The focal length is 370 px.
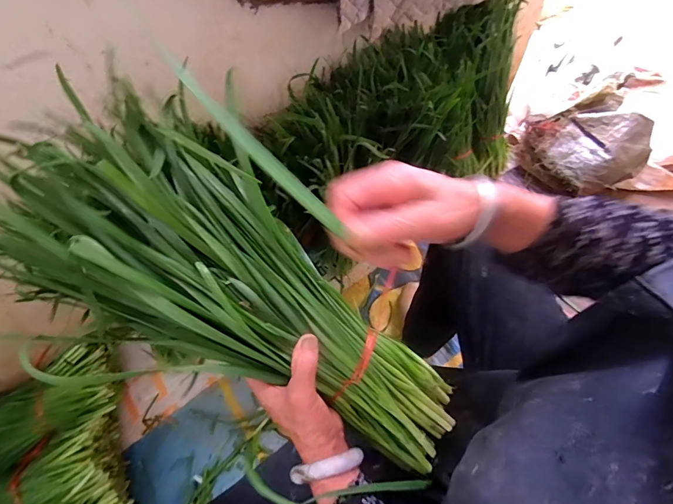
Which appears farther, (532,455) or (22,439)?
(22,439)

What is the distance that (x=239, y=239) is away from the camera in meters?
0.36

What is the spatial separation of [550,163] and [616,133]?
173mm

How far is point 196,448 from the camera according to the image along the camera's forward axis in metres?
0.82

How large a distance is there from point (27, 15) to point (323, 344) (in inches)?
20.02

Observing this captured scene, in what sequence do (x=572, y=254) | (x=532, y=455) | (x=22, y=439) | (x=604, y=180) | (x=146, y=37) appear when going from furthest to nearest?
(x=604, y=180) → (x=22, y=439) → (x=146, y=37) → (x=572, y=254) → (x=532, y=455)

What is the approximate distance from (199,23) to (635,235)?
0.59 metres

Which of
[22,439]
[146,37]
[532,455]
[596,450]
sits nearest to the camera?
[596,450]

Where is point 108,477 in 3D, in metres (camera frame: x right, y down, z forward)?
(-0.441, 0.433, 0.734)

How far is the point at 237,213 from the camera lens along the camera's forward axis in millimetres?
364

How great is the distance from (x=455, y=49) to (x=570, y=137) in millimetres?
494

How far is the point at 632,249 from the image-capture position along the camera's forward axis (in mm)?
322

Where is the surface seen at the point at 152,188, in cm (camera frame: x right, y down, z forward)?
(-15.9, -5.5, 31.3)

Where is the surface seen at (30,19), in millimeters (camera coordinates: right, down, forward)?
(-362, -276, 416)

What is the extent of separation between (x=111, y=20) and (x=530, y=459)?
0.65m

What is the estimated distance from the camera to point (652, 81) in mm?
1353

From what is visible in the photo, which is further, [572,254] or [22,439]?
[22,439]

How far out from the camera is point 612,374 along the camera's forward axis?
0.28 meters

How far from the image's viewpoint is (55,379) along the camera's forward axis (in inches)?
11.86

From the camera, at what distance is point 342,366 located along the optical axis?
378mm

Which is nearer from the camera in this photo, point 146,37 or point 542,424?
point 542,424

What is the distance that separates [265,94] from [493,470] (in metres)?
0.67

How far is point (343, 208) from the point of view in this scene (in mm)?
249
